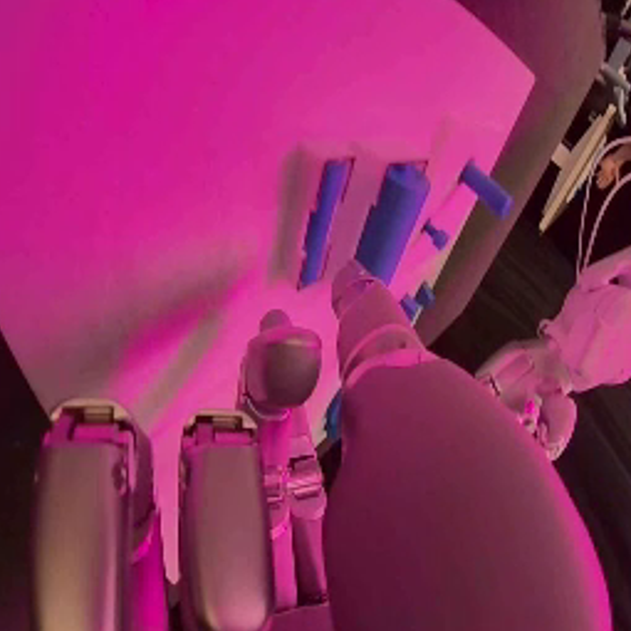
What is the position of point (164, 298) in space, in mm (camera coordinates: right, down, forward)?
(-55, -7, 117)

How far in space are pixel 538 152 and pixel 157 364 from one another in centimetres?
58.2

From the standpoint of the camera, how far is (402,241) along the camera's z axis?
170 mm

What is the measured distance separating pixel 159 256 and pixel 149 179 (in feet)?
0.075

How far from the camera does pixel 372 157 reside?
0.466 feet

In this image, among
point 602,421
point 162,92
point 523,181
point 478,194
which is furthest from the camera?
point 602,421

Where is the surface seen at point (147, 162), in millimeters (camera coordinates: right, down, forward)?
(-48, -37, 88)

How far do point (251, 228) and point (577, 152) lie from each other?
1729mm

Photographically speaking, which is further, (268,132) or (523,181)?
(523,181)

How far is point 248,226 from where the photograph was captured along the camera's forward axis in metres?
0.133

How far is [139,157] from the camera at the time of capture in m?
0.085

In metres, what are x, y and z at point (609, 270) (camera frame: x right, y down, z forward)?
(0.333, -0.061, 0.292)

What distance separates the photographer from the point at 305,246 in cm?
15.4

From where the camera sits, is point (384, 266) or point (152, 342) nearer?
point (152, 342)

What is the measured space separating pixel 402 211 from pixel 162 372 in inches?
4.86

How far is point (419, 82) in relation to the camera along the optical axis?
157 millimetres

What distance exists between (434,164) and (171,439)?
21.1 centimetres

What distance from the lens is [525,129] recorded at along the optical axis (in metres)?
0.343

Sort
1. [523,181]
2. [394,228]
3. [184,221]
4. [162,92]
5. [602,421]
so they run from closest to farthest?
[162,92], [184,221], [394,228], [523,181], [602,421]

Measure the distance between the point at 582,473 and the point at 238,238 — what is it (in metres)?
1.448

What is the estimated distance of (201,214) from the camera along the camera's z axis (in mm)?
112

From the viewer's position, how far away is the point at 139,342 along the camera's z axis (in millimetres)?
117
